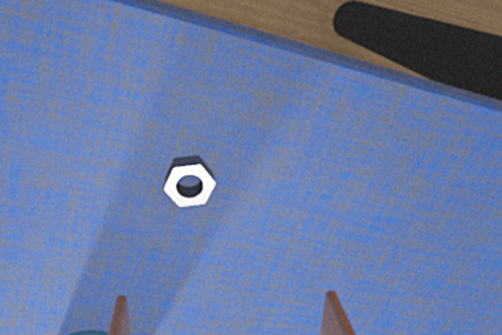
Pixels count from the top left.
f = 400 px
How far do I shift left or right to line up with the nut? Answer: left by 0.9 cm
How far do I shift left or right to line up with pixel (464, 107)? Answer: right by 11.3 cm
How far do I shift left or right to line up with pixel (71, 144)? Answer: left by 6.1 cm
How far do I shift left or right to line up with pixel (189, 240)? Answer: left by 1.1 cm
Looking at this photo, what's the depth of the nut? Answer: approximately 18.1 cm
